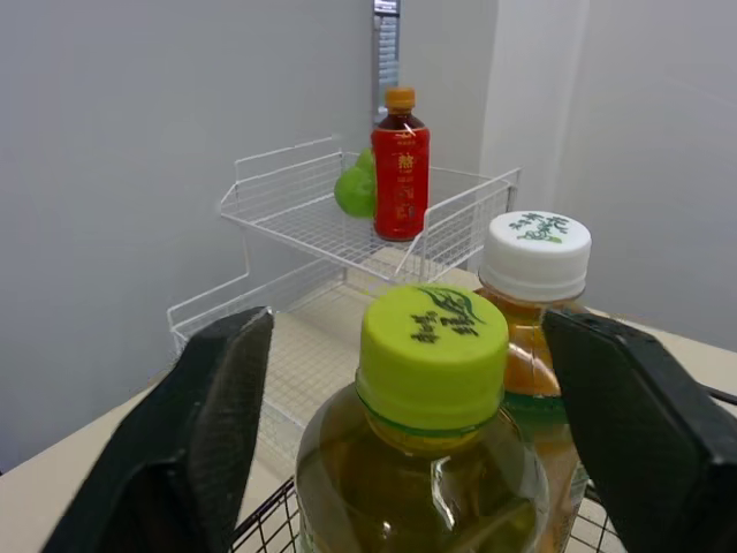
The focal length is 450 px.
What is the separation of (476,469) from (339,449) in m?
0.028

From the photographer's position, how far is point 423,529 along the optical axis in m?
0.085

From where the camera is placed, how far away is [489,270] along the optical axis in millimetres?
135

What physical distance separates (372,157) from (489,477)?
413mm

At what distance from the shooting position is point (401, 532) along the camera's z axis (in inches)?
3.34

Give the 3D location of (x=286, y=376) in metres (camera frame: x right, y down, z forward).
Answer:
(-0.098, 0.115, 0.529)

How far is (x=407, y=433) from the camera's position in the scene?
8.4cm

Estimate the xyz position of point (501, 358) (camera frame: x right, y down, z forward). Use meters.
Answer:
(0.023, 0.015, 0.081)

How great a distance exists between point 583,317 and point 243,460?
0.067 metres

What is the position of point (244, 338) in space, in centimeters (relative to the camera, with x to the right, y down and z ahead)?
(-2.3, 1.1, 8.2)

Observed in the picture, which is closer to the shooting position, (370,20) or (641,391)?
(641,391)

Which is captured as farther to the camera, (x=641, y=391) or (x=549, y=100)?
(x=549, y=100)

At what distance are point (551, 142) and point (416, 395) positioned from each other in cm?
100.4

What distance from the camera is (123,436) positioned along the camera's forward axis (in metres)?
0.062

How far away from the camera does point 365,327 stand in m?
0.083

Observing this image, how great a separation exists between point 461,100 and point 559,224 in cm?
71.1

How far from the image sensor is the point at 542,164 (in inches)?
38.01

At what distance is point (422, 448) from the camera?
0.288 ft

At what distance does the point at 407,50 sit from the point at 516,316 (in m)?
0.787

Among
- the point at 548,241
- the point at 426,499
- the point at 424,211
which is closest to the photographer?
the point at 426,499

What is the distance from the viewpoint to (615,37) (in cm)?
85.9

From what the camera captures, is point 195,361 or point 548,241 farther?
point 548,241

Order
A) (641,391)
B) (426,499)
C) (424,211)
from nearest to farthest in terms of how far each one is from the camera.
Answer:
1. (641,391)
2. (426,499)
3. (424,211)
